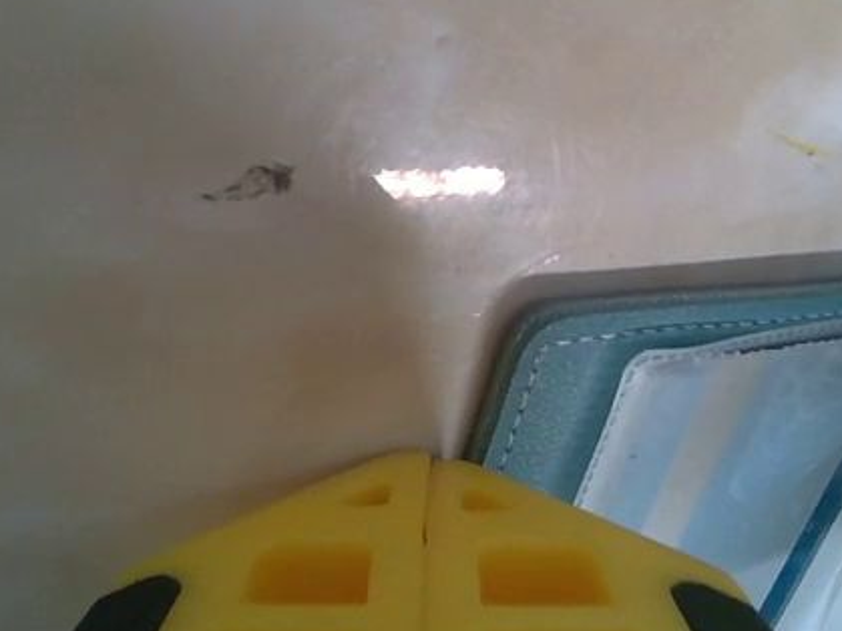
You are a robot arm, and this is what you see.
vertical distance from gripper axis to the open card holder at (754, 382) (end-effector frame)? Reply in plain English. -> 7 mm up in the tool frame.
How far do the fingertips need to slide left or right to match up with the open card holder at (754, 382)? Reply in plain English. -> Best guess: 43 mm to the right.
